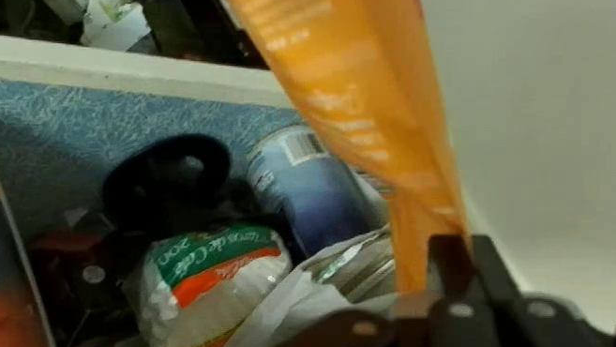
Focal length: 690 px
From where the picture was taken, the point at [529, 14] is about 45 centimeters away.
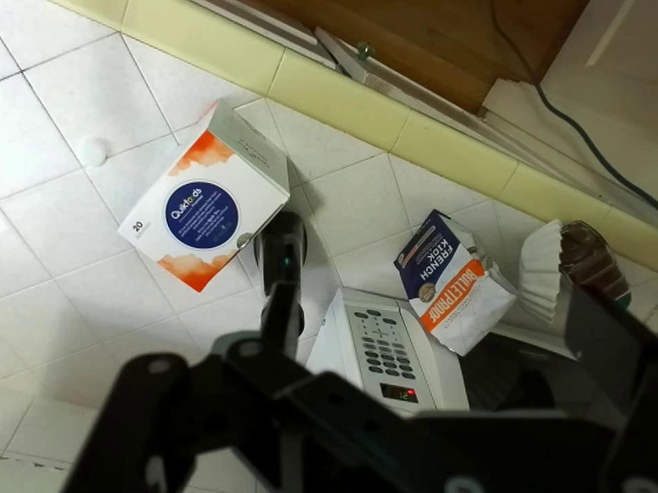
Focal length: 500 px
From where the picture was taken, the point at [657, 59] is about 87 centimeters away.
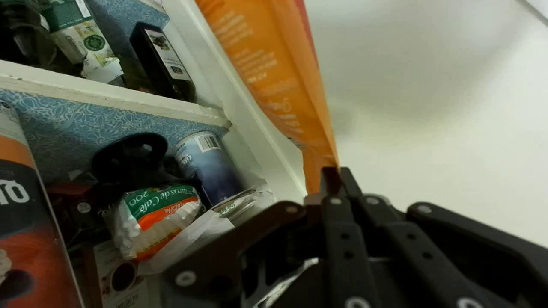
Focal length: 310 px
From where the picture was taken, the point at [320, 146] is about 16 centimeters away.
